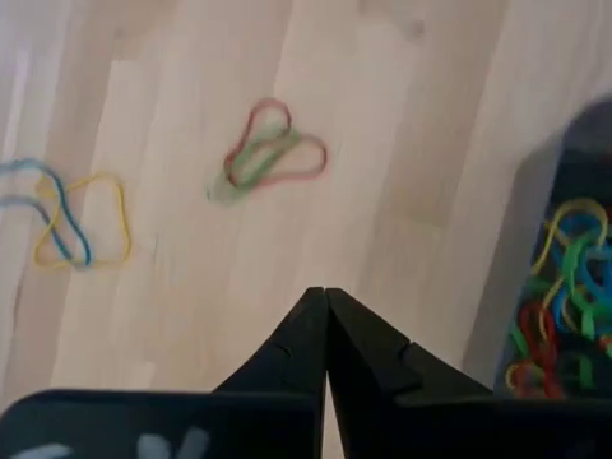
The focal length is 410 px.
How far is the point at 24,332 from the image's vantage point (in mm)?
346

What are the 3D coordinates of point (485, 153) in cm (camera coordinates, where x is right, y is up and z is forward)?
(11.7, 5.0, 28.1)

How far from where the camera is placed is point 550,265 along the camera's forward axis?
26.8 centimetres

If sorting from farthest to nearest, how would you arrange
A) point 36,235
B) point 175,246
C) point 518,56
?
point 36,235, point 175,246, point 518,56

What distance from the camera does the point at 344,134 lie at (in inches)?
11.63

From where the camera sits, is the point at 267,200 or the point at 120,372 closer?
the point at 267,200

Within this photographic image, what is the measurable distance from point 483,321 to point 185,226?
0.225 metres

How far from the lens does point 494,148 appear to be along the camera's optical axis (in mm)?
280

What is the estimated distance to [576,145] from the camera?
258mm

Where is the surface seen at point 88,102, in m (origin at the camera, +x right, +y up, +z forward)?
(-0.181, 0.105, 0.328)

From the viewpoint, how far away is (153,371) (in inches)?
12.81

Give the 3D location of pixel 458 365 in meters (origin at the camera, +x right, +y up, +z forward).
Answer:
(0.103, -0.092, 0.288)

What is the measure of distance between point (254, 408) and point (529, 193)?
287 mm

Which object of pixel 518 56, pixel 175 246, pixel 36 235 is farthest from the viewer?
pixel 36 235

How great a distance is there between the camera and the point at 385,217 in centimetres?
29.3

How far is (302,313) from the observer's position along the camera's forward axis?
87 mm

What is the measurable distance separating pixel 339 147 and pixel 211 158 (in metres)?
0.098

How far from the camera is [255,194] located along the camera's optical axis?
0.307 m

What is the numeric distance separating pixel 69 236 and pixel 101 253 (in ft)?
0.112

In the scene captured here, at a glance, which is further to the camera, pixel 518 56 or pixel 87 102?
pixel 87 102

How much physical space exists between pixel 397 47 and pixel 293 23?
7.6 cm

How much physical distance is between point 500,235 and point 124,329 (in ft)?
0.960

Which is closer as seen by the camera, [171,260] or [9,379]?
[171,260]
